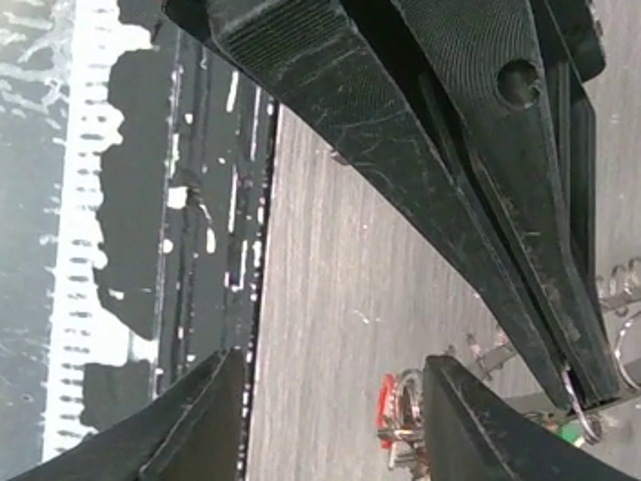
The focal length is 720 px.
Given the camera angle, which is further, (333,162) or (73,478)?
(333,162)

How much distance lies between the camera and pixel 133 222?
0.442m

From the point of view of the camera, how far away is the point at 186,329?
0.439 meters

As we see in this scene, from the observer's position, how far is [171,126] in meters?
0.441

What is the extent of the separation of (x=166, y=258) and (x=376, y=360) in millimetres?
143

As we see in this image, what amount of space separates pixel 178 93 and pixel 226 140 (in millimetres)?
41

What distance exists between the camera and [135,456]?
0.089 m

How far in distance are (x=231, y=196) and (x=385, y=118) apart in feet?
0.999

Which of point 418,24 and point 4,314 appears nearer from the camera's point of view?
point 418,24

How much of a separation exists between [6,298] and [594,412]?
1.274ft

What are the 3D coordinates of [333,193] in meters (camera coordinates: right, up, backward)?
(0.008, 0.028, -0.429)

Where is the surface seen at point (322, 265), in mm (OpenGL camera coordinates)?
(1, -16, -429)

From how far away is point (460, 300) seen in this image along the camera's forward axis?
41.7 cm

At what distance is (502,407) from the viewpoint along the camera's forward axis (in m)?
0.107

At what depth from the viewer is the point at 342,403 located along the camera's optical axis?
1.394 feet

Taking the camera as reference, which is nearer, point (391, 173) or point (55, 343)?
point (391, 173)

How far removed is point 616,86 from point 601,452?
0.213m

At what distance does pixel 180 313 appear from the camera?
44.0 cm

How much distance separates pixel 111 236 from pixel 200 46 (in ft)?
0.420

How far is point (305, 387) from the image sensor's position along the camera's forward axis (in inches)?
16.85

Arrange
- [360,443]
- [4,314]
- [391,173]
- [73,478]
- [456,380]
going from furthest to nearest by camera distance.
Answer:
[4,314], [360,443], [391,173], [456,380], [73,478]

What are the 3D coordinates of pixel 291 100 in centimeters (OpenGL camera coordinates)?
(-0.5, 2.6, -13.7)

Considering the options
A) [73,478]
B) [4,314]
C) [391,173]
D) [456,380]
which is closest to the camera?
[73,478]
